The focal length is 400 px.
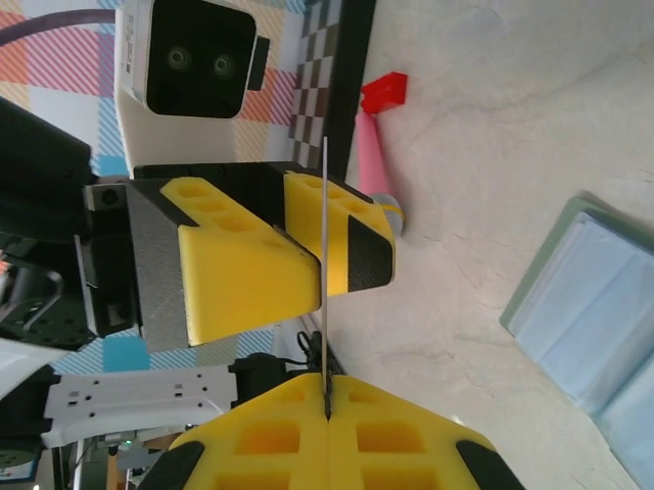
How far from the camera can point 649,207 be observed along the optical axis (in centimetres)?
20.9

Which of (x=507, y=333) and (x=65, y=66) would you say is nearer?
(x=507, y=333)

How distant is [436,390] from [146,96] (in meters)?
0.331

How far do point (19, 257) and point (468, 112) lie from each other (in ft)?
1.096

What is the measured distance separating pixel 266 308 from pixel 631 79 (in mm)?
243

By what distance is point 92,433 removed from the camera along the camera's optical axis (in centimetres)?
42.1

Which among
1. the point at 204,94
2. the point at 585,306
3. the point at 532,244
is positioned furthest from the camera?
the point at 532,244

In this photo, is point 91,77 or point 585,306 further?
point 91,77

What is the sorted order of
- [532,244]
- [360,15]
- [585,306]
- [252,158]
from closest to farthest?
1. [585,306]
2. [532,244]
3. [360,15]
4. [252,158]

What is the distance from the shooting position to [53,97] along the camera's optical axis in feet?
1.866

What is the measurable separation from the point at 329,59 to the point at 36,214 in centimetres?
44.0

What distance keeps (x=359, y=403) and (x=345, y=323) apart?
1.562ft

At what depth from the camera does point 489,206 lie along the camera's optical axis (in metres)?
0.313

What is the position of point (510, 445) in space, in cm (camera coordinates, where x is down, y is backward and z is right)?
(14.3, -28.4, 13.5)

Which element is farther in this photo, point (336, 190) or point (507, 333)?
point (507, 333)

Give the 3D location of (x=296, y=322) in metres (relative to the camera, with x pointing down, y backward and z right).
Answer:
(0.138, -0.730, -0.046)

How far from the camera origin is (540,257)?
0.263 meters

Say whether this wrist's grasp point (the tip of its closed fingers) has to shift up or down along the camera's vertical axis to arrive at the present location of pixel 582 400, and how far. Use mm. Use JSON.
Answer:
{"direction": "down", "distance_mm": 54}

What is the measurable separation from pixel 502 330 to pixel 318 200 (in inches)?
8.34

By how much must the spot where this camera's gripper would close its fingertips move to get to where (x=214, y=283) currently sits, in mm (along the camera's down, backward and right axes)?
(-25, -13, -30)

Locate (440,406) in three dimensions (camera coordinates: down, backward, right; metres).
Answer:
(0.144, -0.358, 0.106)

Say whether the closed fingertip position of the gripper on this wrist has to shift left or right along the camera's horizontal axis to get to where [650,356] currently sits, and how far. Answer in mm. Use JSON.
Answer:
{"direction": "right", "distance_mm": 162}

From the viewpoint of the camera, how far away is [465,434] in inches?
2.51

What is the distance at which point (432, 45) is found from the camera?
388mm

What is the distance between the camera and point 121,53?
0.157 meters

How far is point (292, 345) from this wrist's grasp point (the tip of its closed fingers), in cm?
66.9

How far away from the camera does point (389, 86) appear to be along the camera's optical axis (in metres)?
0.428
